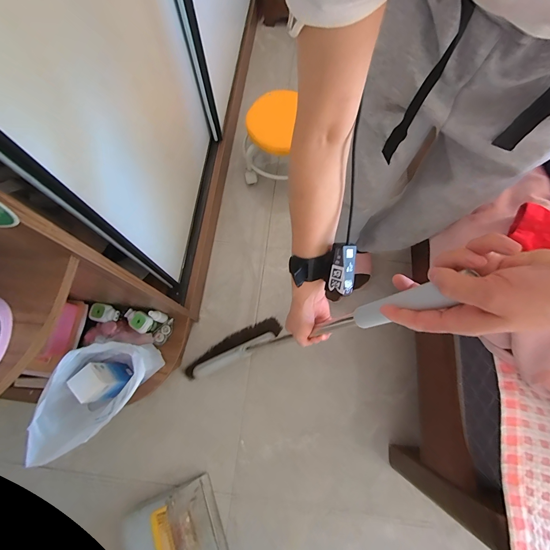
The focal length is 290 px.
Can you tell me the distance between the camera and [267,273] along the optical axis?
1.086 m

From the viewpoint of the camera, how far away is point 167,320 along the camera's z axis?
2.971 feet

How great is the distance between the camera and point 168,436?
94.4 cm

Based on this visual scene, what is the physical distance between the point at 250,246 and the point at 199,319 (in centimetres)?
32.6

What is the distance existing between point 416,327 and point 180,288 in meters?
0.801

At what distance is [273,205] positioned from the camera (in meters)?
1.158

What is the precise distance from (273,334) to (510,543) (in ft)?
2.174

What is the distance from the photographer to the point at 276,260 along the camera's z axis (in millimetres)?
1091

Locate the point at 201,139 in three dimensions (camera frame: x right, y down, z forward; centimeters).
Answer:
(-25.1, -46.2, 100.7)

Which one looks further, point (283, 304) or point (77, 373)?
point (283, 304)

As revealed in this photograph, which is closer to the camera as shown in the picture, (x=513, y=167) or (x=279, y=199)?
(x=513, y=167)

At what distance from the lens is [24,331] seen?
0.379 meters

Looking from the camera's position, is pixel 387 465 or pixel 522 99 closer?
pixel 522 99

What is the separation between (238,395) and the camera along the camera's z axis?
95.1 cm

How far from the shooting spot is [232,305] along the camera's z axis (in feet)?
3.516

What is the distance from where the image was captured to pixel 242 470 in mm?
896

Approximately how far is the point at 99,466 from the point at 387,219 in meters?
1.112

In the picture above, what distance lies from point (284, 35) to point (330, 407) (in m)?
1.614

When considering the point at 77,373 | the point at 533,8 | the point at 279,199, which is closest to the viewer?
the point at 533,8

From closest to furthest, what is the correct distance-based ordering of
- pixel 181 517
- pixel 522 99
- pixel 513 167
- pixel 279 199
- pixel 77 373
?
pixel 522 99 → pixel 513 167 → pixel 77 373 → pixel 181 517 → pixel 279 199

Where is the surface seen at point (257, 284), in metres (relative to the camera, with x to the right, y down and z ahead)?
(-0.064, 0.033, 1.084)

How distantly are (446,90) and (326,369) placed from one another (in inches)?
31.22

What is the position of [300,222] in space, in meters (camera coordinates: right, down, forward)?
(0.034, -0.069, 0.384)
